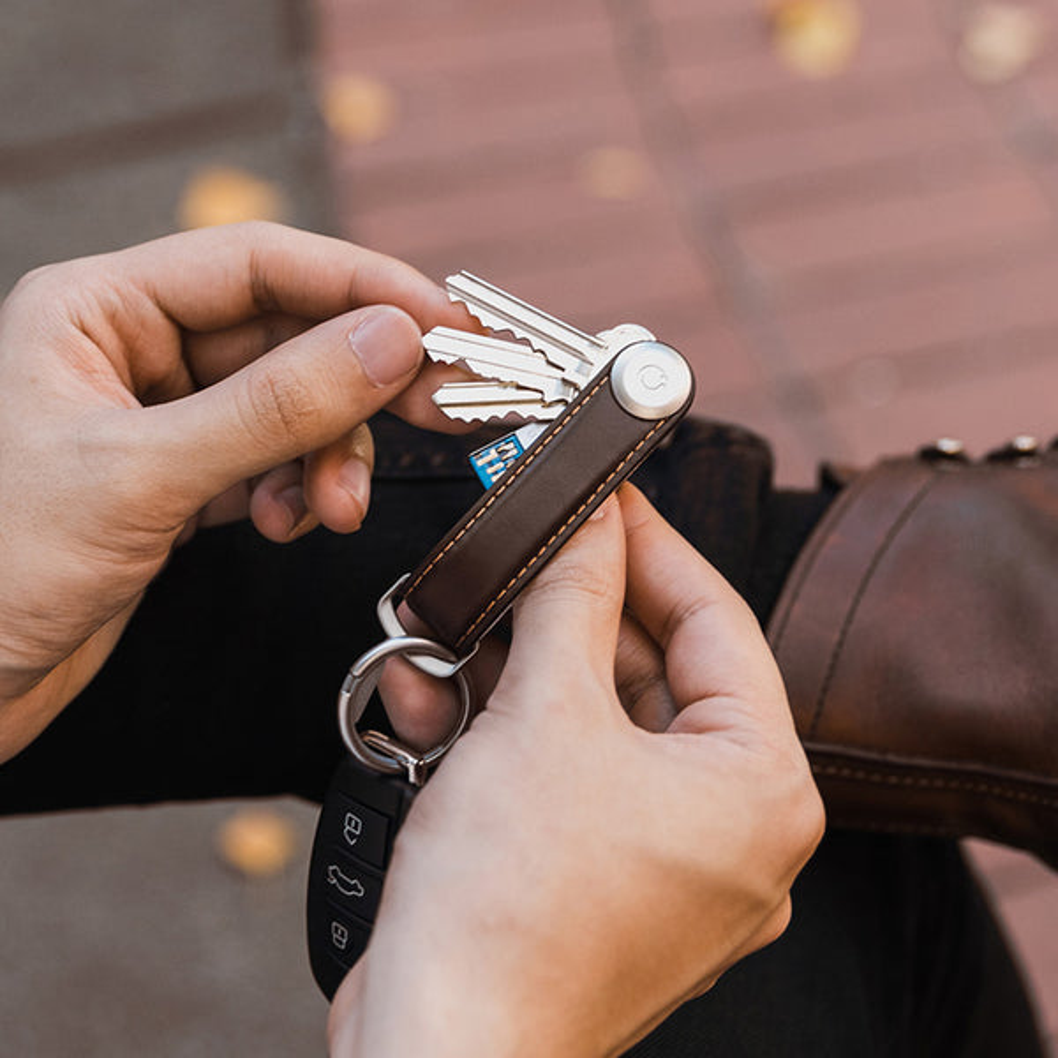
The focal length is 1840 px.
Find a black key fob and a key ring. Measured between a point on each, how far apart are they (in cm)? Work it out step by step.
Black key fob: at (351, 866), depth ≈ 45.7 cm
Key ring: at (385, 745), depth ≈ 46.2 cm
Gap in the image plane ≈ 3.1 cm
Depth gap = 46.2 - 45.7 = 0.5 cm
Total distance = sqrt(gap in the image plane^2 + depth gap^2) = sqrt(3.1^2 + 0.5^2) = 3.1 cm
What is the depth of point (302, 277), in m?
0.50
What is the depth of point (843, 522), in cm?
52.5
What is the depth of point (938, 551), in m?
0.52
